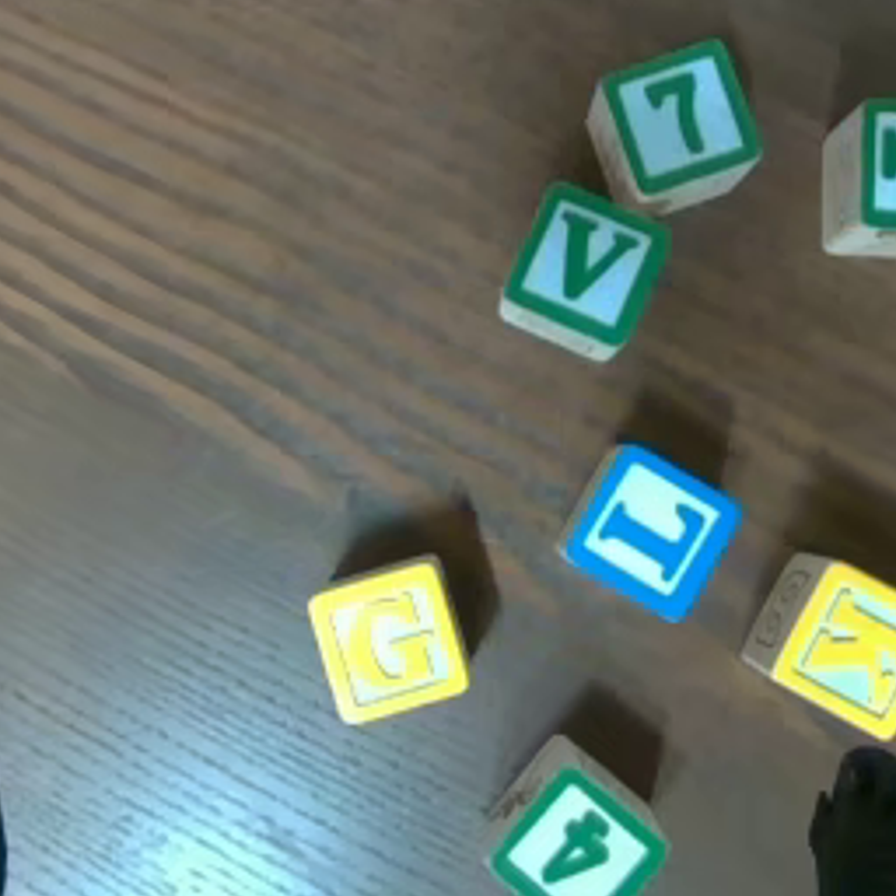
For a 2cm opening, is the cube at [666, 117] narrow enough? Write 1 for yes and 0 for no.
0
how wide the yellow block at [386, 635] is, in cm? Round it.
~3cm
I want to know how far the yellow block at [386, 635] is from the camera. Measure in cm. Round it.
~26cm
